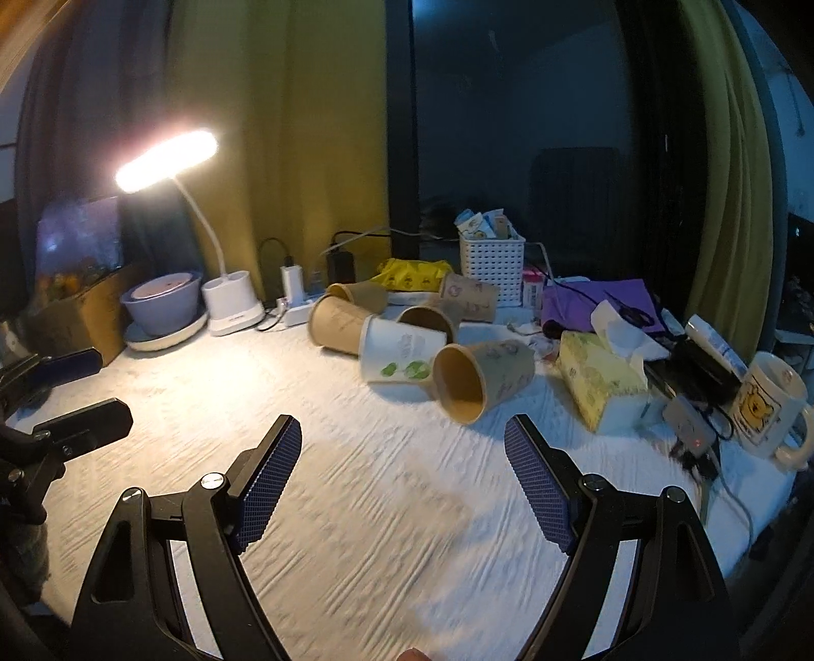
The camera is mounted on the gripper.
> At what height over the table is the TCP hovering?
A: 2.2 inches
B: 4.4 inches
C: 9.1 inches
B: 4.4 inches
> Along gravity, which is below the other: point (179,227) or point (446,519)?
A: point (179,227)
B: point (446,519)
B: point (446,519)
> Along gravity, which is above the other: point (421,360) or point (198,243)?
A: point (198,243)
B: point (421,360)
A: point (198,243)
